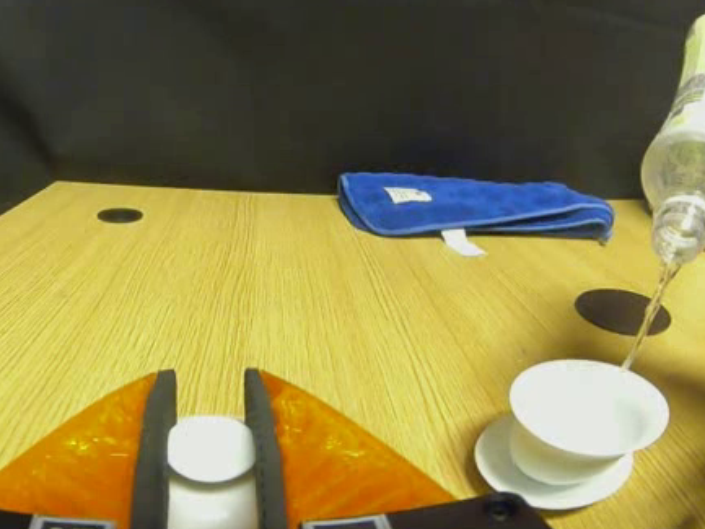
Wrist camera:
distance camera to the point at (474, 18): 0.634 metres
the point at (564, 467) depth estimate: 0.213 metres
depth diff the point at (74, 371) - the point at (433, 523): 0.210 metres
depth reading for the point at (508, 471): 0.237 metres
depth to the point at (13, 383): 0.265 metres
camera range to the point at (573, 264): 0.579 metres
